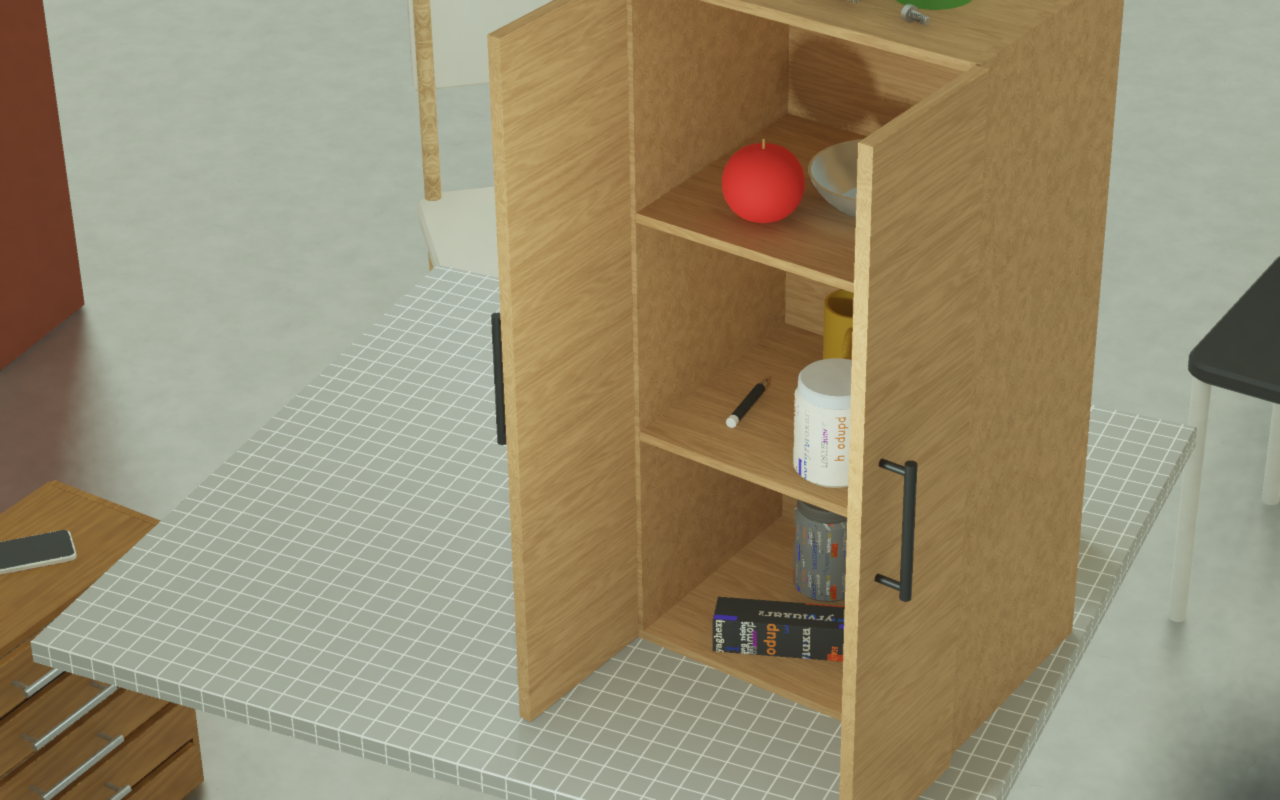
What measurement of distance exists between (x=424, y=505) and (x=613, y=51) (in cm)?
76.3

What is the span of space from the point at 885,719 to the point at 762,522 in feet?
1.715

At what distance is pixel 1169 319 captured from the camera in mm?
5034

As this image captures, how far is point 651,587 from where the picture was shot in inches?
112.77

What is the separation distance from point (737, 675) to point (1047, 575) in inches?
13.02

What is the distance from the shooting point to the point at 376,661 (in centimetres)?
285.7

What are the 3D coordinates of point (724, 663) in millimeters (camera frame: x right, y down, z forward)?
(87, 270, 2828)

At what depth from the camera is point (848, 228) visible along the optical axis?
2.589 metres

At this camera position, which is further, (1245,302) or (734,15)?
(1245,302)

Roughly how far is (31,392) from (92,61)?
4.641 ft

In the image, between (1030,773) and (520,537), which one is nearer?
(520,537)

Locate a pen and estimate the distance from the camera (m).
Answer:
(746, 404), 2.773 m

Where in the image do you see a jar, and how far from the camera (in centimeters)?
[823, 422], 261.6 centimeters

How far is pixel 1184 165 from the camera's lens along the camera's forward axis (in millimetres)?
5565

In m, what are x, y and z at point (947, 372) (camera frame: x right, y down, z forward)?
(0.270, -0.024, 2.419)

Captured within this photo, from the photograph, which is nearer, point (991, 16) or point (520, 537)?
point (991, 16)

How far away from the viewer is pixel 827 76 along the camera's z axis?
9.033 feet

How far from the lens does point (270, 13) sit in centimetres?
628.9

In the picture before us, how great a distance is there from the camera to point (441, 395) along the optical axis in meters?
3.308
